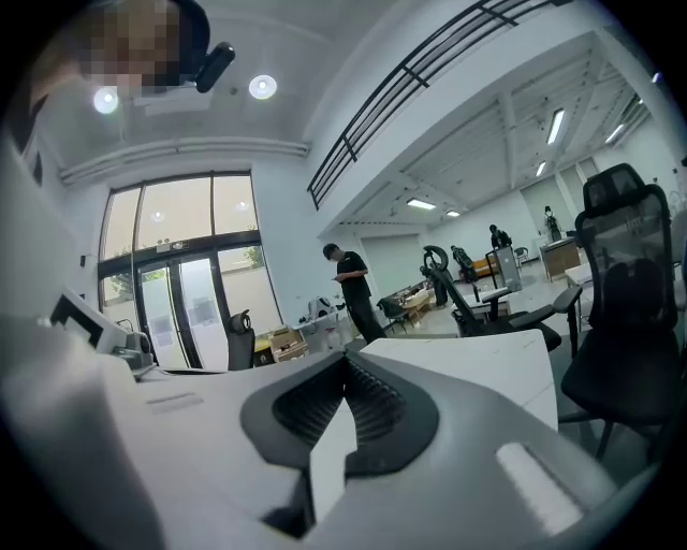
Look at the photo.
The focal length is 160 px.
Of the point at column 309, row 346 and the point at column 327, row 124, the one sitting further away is the point at column 327, row 124.
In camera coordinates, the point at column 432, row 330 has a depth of 9.3 feet.
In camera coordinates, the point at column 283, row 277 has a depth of 9.8 feet.
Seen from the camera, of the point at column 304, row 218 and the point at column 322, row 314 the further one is the point at column 304, row 218.
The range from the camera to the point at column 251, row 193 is 10.7 feet.
